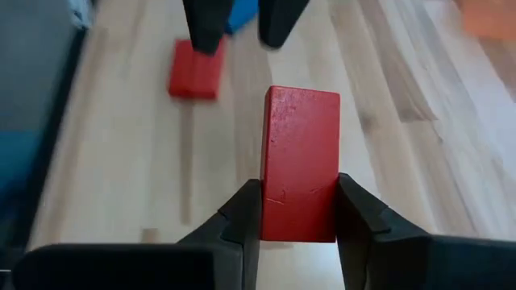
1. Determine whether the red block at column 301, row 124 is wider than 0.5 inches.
yes
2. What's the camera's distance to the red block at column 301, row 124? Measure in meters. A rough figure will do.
I'd say 0.11 meters.
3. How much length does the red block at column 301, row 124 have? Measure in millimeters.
Around 61 millimeters, longest side.
